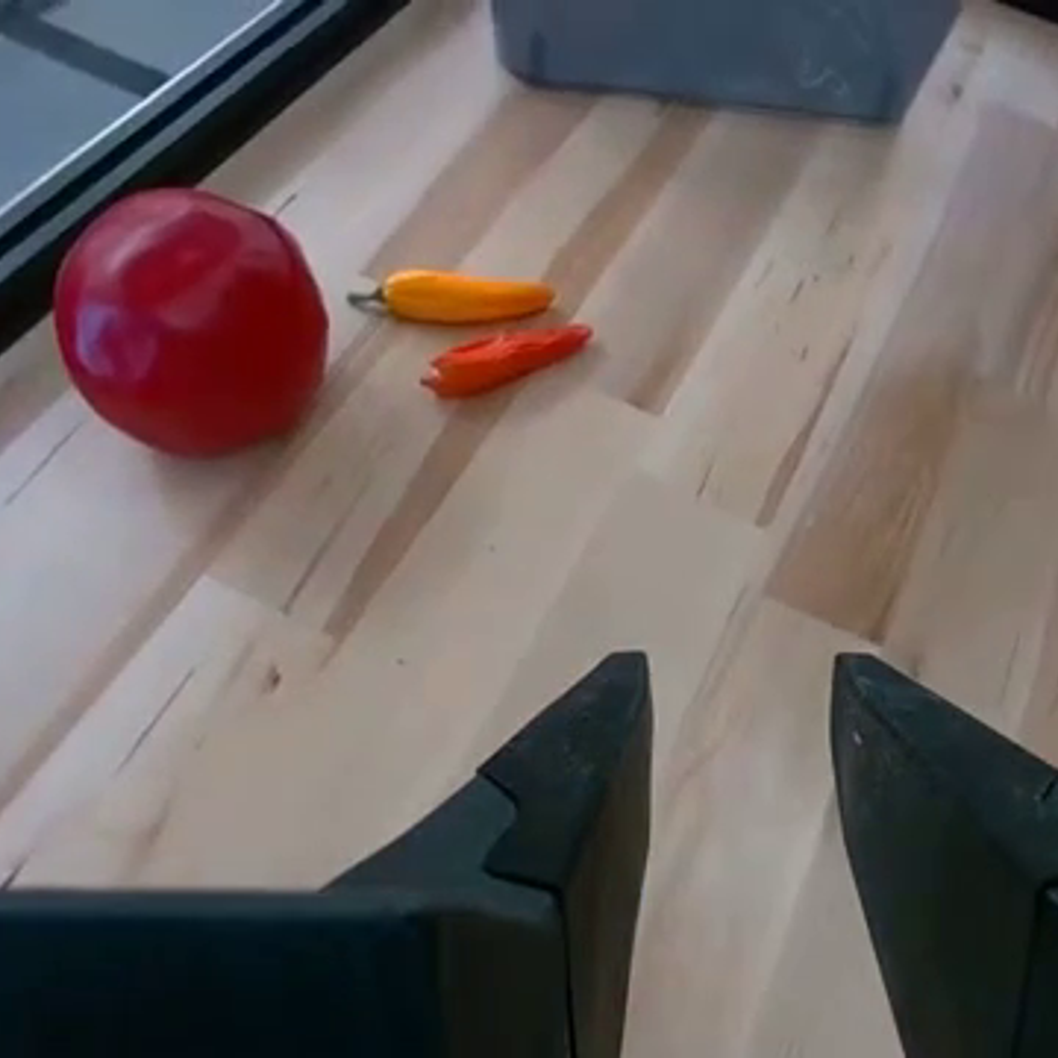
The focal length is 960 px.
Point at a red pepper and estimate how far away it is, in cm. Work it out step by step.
Location: (492, 362)
Edges: (426, 384), (587, 331)
Span in the image = √((587 - 426)² + (384 - 331)²) = 169 px
True span ≈ 5.6 cm
Distance from the camera = focal length · true span / span in the image = 960 · 5.6 / 169 = 31.8 cm
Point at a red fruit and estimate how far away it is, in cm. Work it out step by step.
Location: (192, 310)
Edges: (189, 192), (189, 454)
Span in the image = 454 - 192 = 262 px
True span ≈ 6.9 cm
Distance from the camera = focal length · true span / span in the image = 960 · 6.9 / 262 = 25.3 cm
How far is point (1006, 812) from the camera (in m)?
0.068
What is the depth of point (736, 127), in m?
0.390
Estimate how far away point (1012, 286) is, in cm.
36.3
